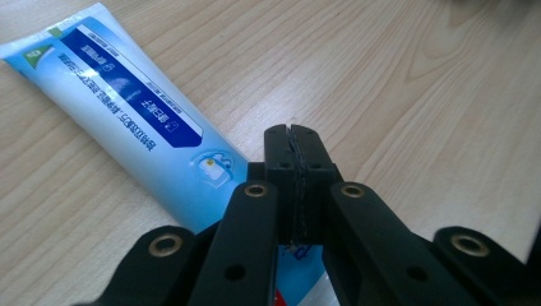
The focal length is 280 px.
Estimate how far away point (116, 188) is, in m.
0.129
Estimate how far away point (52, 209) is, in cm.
12.1
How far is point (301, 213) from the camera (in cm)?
8.6
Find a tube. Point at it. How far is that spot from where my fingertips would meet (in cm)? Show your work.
Where the fingertips would meet: at (295, 158), depth ≈ 11.2 cm
Tube: at (128, 109), depth ≈ 11.8 cm
Ahead = object depth − fingertip depth = 11.8 − 11.2 = 0.6 cm
Right of the fingertips ≈ -7.1 cm
Down from the fingertips ≈ -2.1 cm
Total distance = √(ahead² + right² + down²) = √(0.6² + (-7.1)² + (-2.1)²) = 7.4 cm
